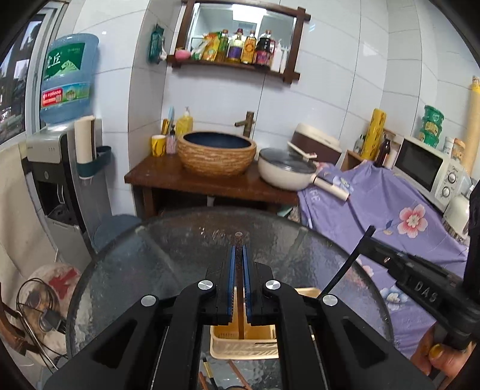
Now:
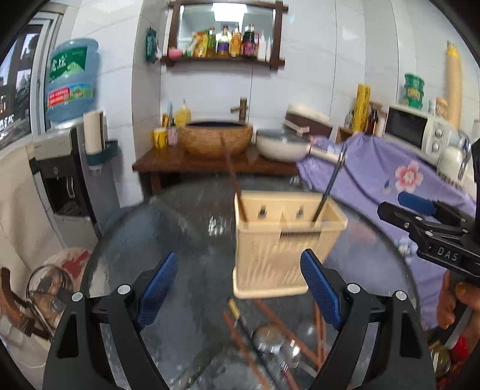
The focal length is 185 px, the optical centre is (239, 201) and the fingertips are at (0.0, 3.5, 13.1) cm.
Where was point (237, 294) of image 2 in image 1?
[213, 354]
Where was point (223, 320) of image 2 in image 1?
[197, 378]
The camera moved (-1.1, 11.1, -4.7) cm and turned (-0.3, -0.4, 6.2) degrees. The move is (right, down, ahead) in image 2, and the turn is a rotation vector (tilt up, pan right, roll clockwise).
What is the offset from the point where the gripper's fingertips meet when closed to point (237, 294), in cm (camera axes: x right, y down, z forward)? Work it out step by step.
In image 1: (213, 354)
Lens distortion: too large to triangulate
Depth by eye ≈ 27.8 cm
Right of the camera ≈ -0.3 cm
Down from the camera ≈ 15.3 cm
From the fingertips = (right, down, depth) - fingertips = (-0.3, 15.3, 27.8) - (0.0, 3.5, 13.1) = (-0.3, 11.8, 14.7) cm
Between the fingers? no
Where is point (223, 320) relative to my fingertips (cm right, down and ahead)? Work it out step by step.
In image 1: (197, 378)
Lens distortion: too large to triangulate
Depth by eye ≈ 23.9 cm
Right of the camera ≈ -2.4 cm
Down from the camera ≈ 18.2 cm
From the fingertips = (right, down, depth) - fingertips = (-2.4, 18.2, 23.9) - (0.0, 3.5, 13.1) = (-2.4, 14.7, 10.8) cm
Between the fingers? no
